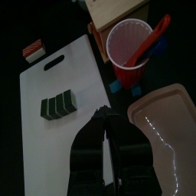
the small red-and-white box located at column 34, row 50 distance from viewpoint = 441 mm
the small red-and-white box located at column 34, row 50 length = 80 mm
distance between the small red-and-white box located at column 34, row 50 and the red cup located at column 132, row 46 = 350 mm
